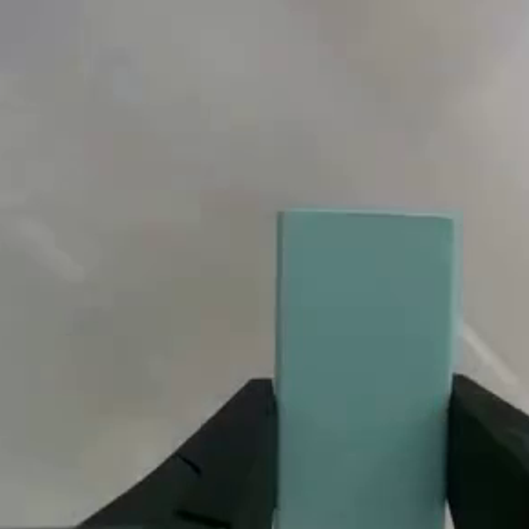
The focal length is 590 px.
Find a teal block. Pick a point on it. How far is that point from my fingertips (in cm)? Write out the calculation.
Where the fingertips would meet: pixel (372, 413), depth: about 10.9 cm
Teal block: pixel (363, 261), depth: about 9.3 cm
Forward = object depth - fingertip depth = 9.3 - 10.9 = -1.6 cm
Right of the fingertips: about -0.3 cm
Down from the fingertips: about -2.6 cm
Distance = sqrt(forward^2 + right^2 + down^2) = sqrt((-1.6)^2 + (-0.3)^2 + (-2.6)^2) = 3.1 cm
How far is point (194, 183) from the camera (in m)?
0.151
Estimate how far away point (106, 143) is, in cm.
14.8
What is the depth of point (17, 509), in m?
0.156
